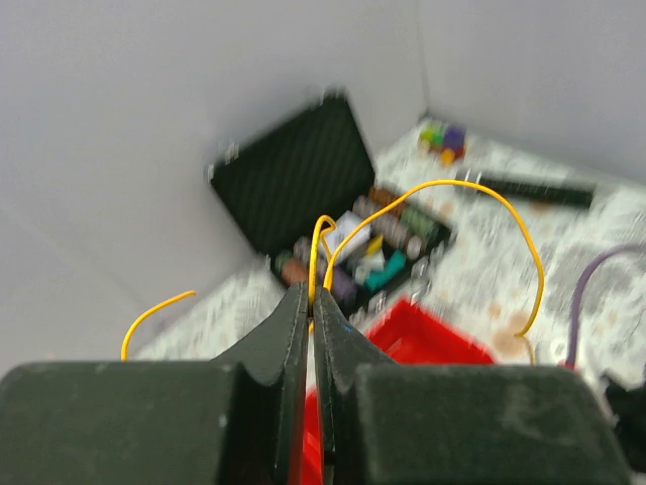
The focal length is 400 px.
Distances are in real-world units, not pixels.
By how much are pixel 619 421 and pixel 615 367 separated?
0.634ft

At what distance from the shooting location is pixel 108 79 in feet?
1.750

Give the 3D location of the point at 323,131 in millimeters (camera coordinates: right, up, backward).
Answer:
(16, 213, -740)

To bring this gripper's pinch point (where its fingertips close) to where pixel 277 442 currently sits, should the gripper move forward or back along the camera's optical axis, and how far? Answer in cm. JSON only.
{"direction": "back", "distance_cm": 9.2}

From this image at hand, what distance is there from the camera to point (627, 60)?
0.604m

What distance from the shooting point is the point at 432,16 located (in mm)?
809

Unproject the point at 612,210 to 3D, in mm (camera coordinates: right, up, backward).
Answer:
(511, 61, -673)

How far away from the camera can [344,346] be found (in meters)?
0.087

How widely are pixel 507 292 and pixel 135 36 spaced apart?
665 mm

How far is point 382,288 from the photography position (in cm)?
66.4

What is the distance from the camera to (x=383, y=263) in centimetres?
70.2

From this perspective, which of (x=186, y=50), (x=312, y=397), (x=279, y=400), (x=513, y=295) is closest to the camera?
(x=279, y=400)

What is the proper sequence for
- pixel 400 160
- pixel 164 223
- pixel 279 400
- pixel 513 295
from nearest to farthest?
pixel 279 400 → pixel 513 295 → pixel 164 223 → pixel 400 160

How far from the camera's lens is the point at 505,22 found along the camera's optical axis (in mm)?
708

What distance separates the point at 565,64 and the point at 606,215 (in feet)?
0.884

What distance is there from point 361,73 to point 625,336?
64.1 cm

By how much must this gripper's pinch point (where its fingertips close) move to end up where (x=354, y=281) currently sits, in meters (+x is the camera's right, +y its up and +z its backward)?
(0.072, -0.044, -0.554)

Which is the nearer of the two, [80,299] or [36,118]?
[36,118]

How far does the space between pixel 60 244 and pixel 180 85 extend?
0.300 m

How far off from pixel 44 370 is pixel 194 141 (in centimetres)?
66.5

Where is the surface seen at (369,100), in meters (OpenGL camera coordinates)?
(0.119, 0.316, -0.858)

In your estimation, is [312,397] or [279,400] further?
[312,397]

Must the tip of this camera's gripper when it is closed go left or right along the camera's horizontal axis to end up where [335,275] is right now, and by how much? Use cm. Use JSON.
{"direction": "right", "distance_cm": 3.7}

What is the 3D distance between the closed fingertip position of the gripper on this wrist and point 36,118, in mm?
535

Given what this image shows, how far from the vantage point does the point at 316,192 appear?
78.1 centimetres

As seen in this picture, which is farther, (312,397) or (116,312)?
(116,312)

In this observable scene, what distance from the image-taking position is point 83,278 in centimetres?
63.7
